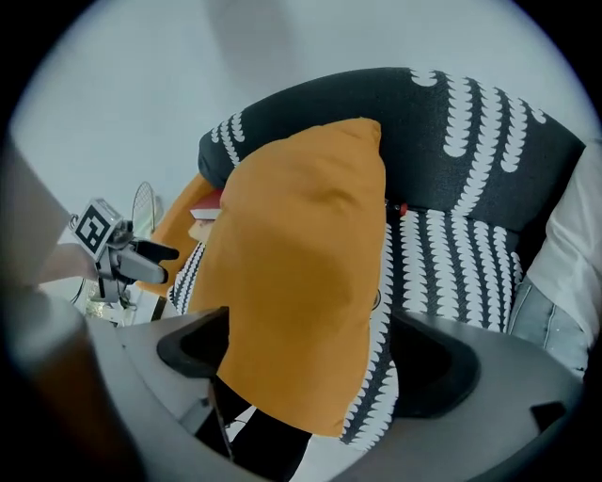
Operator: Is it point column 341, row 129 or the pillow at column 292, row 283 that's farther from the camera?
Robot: point column 341, row 129
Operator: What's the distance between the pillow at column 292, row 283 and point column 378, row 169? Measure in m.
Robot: ~0.200 meters
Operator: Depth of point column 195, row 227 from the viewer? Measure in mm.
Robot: About 510 millimeters.
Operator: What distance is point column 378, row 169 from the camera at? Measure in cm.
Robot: Roughly 18.4 centimeters from the viewpoint.
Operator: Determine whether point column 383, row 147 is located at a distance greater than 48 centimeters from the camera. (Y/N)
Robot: N.
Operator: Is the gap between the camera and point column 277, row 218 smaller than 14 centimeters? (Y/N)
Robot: N.
